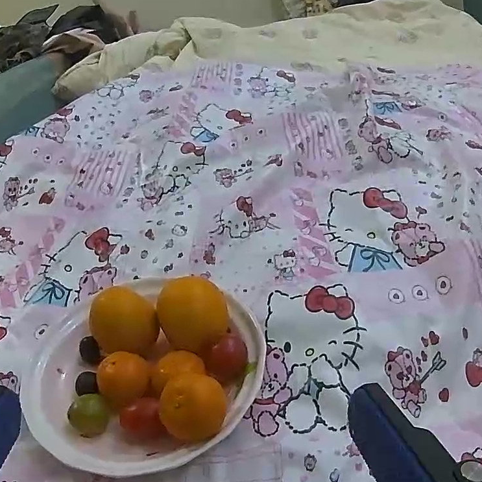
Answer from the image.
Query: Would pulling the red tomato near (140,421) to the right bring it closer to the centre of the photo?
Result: Yes
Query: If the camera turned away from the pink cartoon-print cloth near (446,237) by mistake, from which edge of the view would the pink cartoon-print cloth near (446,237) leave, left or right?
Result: Right
